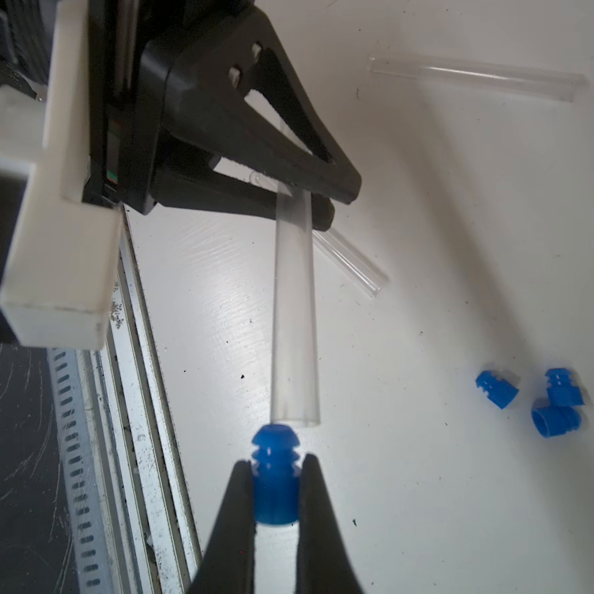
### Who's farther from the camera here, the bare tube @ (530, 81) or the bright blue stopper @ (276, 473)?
the bare tube

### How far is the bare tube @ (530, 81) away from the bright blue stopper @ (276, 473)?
31 cm

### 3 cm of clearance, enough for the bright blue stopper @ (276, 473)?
yes

